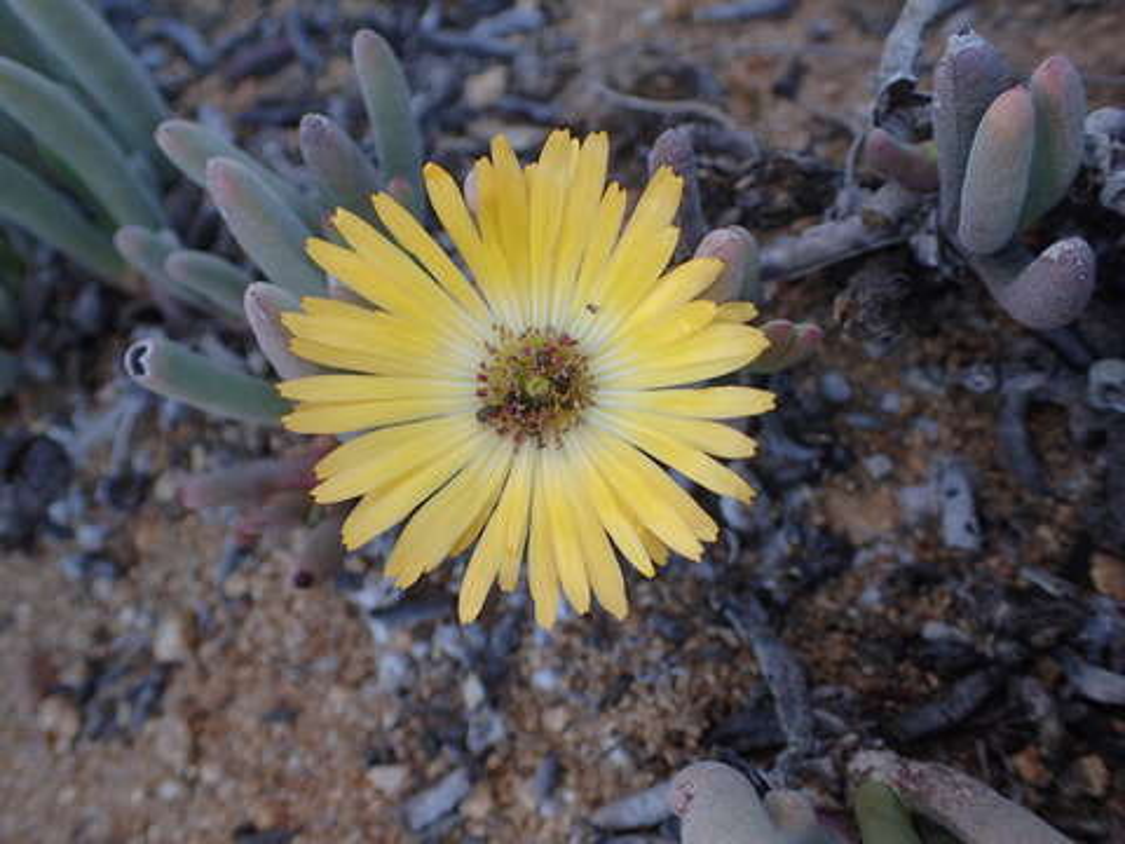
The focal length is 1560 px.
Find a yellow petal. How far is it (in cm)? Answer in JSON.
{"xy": [369, 388], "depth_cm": 13.9}
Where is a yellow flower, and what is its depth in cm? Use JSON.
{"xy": [523, 380], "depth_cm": 15.0}
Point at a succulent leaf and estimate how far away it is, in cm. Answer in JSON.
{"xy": [962, 109], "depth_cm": 14.1}
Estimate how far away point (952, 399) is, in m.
0.169
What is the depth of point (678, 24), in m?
0.203
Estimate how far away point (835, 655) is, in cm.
15.8
